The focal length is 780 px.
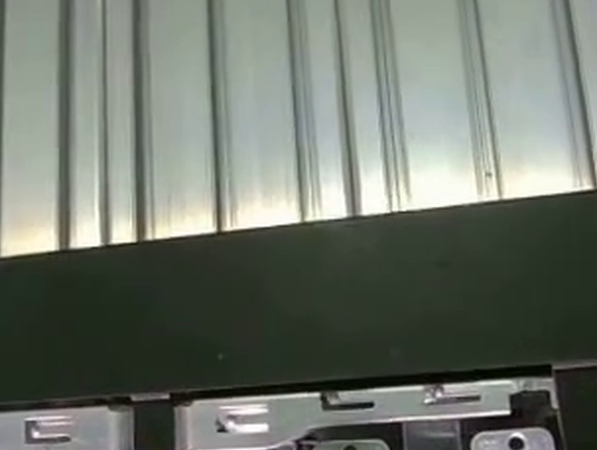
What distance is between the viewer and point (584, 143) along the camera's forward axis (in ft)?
1.150

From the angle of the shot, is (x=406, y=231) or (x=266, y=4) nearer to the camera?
(x=406, y=231)

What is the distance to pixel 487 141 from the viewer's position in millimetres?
358

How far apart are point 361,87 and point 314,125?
0.028 meters

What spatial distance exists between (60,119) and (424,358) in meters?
0.289

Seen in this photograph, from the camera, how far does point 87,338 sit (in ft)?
0.571

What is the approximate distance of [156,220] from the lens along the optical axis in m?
0.373

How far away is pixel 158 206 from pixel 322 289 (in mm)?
220

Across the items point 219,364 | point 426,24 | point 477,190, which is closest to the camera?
point 219,364

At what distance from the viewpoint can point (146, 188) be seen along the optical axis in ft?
1.240

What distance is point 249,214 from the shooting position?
366 millimetres

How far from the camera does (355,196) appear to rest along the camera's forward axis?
14.16 inches

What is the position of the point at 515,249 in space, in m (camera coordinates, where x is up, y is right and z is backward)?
(-0.005, 0.045, -0.164)

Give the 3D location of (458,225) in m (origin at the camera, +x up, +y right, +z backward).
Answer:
(0.000, 0.034, -0.167)

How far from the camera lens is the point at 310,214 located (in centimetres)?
36.1

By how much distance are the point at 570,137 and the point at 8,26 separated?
0.947 feet

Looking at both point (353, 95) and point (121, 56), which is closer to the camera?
point (353, 95)

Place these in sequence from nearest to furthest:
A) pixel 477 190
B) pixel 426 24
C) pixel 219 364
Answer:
pixel 219 364
pixel 477 190
pixel 426 24

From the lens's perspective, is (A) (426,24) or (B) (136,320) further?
(A) (426,24)

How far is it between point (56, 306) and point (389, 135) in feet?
0.721

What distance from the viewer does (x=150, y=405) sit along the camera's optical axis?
0.173 metres

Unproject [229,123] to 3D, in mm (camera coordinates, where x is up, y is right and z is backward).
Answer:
(48, -34, -379)

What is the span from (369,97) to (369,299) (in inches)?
8.64
